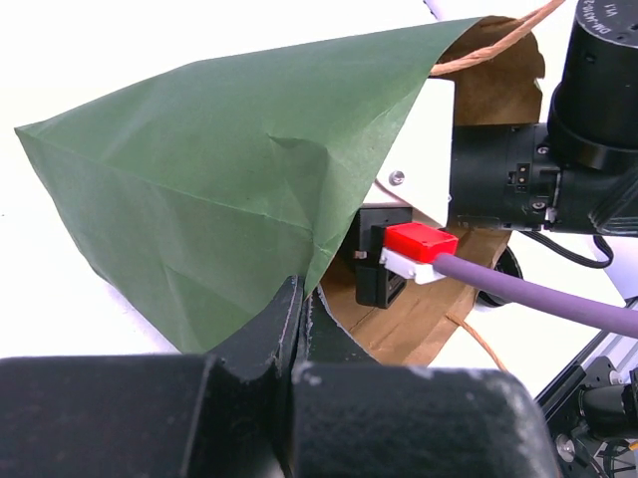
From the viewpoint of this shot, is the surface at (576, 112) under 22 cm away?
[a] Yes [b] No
[a]
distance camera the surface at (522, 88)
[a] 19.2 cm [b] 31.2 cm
[a]
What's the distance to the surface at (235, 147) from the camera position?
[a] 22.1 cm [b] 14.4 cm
[b]
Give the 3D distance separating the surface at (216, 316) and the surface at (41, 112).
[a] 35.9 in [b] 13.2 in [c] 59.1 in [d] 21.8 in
[b]
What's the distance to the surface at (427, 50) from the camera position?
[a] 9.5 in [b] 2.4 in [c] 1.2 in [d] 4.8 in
[d]
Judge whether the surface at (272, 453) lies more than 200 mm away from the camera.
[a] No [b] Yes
[a]
